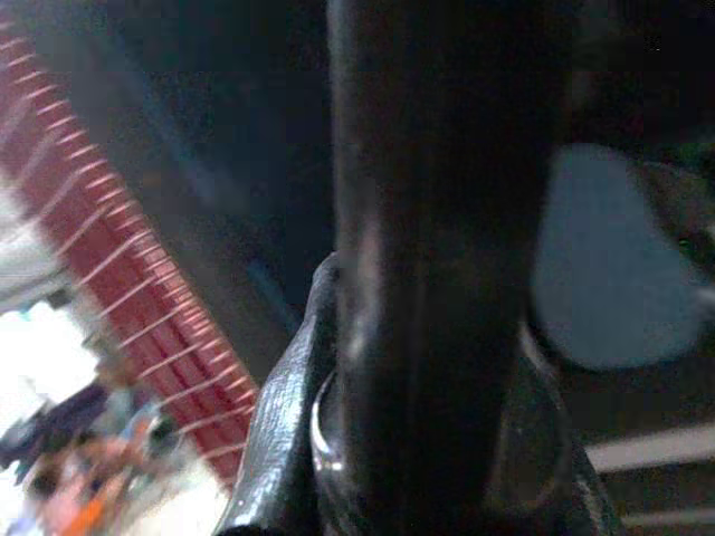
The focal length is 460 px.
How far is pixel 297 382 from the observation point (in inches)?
2.58

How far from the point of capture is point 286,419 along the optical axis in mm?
62

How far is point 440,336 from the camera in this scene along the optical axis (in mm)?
57

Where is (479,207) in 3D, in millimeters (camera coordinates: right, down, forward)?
(15, -7, 56)

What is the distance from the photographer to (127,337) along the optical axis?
59.0 cm

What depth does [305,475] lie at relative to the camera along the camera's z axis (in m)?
0.060

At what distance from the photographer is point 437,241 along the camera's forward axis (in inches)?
2.21

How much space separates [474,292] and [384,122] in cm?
2.4

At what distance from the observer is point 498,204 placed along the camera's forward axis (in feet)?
0.182

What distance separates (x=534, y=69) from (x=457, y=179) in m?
0.015

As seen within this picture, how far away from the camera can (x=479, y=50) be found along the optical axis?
0.171 ft

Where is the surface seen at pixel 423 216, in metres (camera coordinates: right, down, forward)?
(0.008, -0.006, 0.056)

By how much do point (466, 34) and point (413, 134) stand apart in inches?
0.49

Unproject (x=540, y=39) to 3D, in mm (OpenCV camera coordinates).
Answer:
(20, -26, 51)

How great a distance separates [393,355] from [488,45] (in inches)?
1.53

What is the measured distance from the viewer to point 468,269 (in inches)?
2.22
